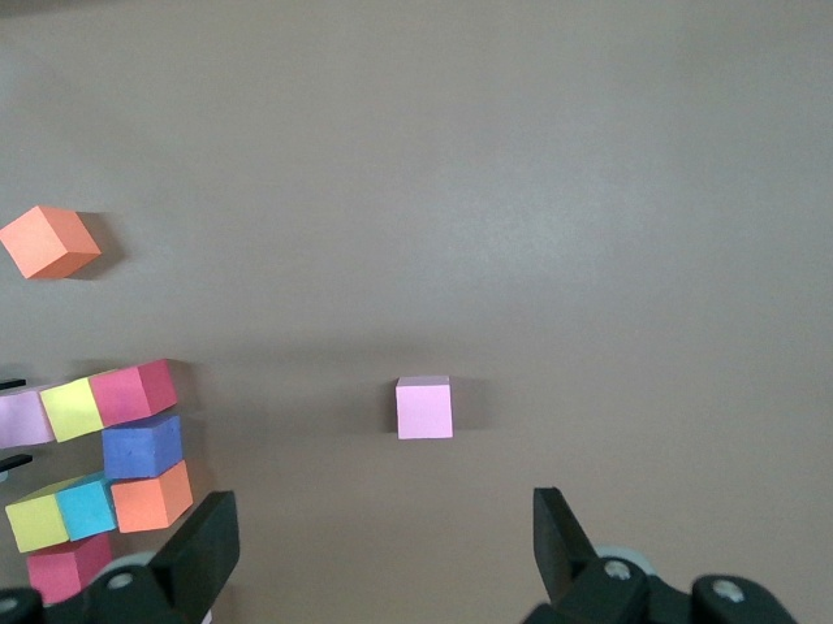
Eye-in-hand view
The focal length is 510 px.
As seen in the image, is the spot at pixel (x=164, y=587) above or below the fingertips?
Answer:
below
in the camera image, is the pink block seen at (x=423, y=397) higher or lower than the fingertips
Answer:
higher
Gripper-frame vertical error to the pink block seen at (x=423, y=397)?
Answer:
down 0.077 meters
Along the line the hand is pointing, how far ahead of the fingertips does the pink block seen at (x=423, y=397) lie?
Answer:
0.384 meters
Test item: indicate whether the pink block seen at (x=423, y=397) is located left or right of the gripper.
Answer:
right
